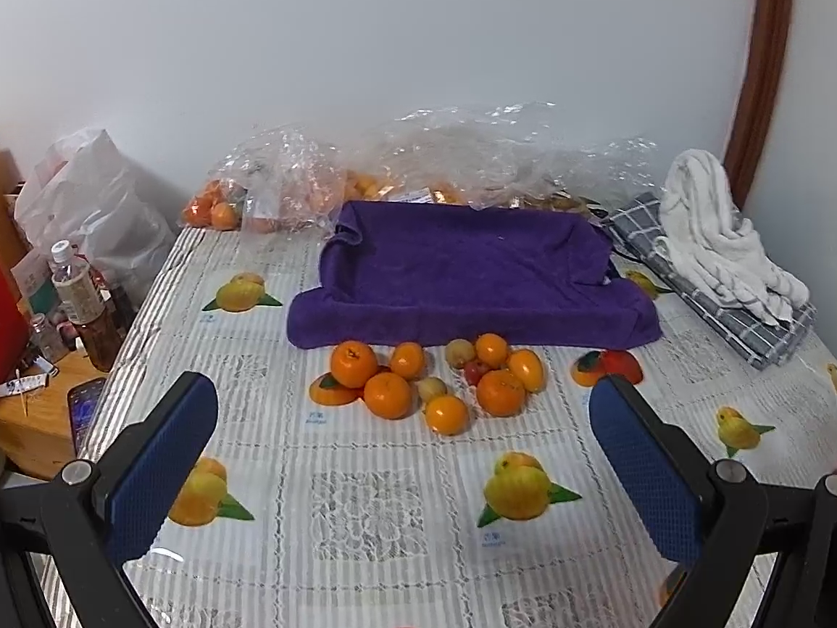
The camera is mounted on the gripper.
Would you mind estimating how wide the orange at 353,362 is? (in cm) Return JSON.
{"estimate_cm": 4.1}
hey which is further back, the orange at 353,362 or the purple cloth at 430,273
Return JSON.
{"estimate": "purple cloth"}
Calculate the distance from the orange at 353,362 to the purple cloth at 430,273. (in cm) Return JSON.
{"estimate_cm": 17.6}
